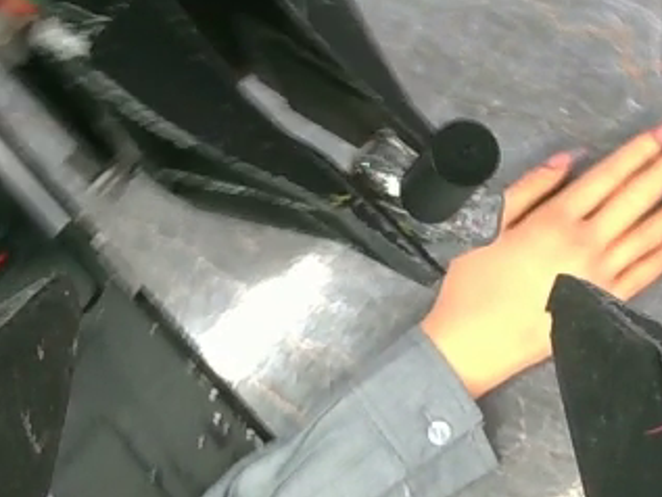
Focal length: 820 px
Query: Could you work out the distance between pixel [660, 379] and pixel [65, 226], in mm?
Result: They're about 463 mm apart.
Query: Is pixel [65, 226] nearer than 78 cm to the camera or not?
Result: Yep.
